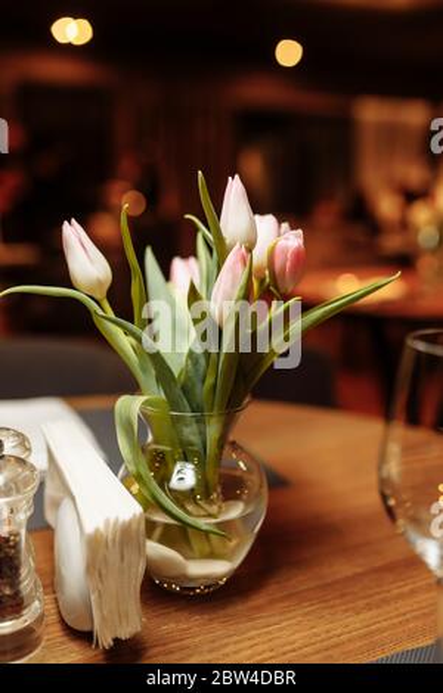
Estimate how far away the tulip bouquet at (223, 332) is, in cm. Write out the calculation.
Edge pixels: (302, 230), (135, 479)
Physical size ~ 24.3 cm
Size in the image = sqrt((302 - 135)**2 + (479 - 230)**2) = 300 px
Focal length ~ 760 px
Distance = focal length * physical size / size in the image = 760 * 24.3 / 300 = 61.6 cm
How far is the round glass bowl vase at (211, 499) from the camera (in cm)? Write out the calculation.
Edge pixels: (193, 414), (193, 593)
Physical size ~ 14.7 cm
Size in the image = 593 - 414 = 179 px
Distance = focal length * physical size / size in the image = 760 * 14.7 / 179 = 62.4 cm
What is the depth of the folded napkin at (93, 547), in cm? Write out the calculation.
Edge pixels: (74, 421), (106, 649)
Physical size ~ 16.7 cm
Size in the image = sqrt((106 - 74)**2 + (649 - 421)**2) = 230 px
Distance = focal length * physical size / size in the image = 760 * 16.7 / 230 = 55.2 cm
